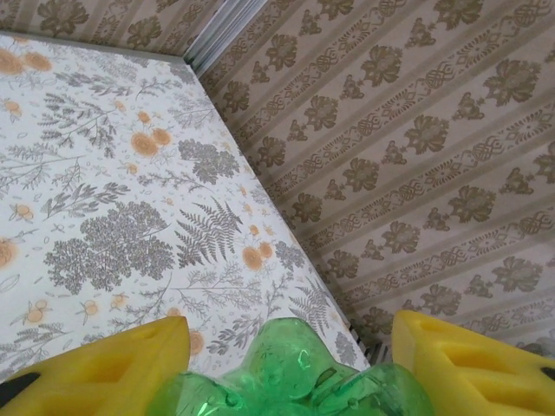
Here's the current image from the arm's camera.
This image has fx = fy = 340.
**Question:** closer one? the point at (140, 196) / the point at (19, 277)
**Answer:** That's the point at (19, 277).

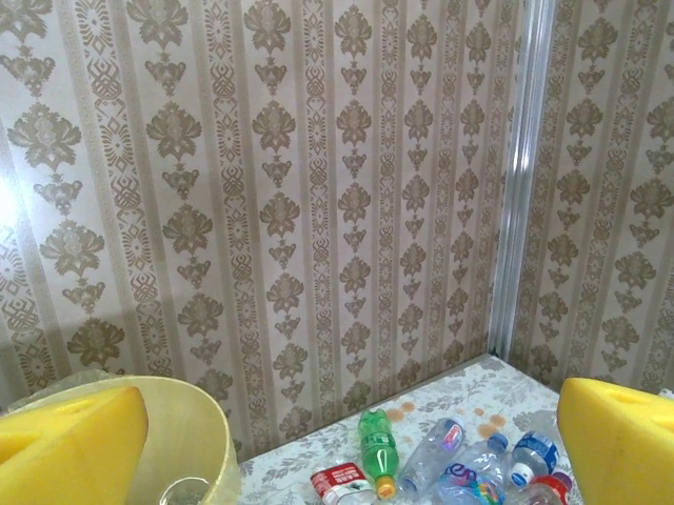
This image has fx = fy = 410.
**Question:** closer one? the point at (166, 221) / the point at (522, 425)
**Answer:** That's the point at (166, 221).

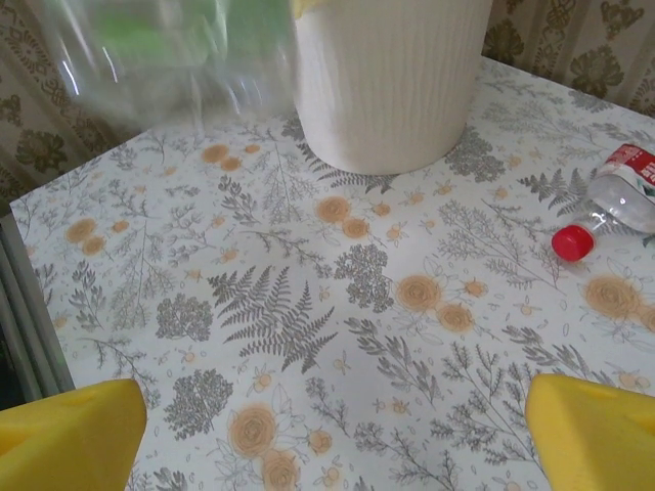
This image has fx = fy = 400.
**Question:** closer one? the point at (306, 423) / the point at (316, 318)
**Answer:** That's the point at (306, 423).

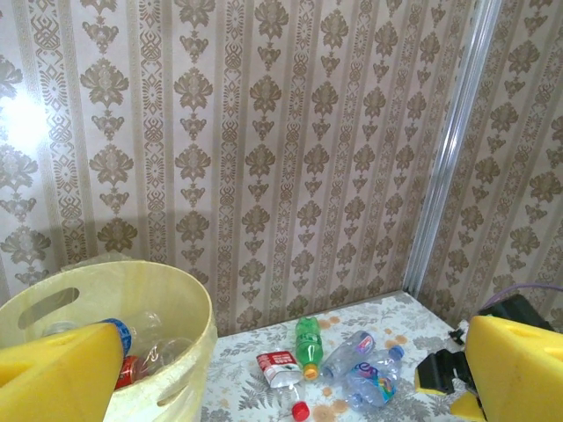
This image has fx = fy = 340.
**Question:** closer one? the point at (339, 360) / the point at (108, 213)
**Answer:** That's the point at (108, 213).

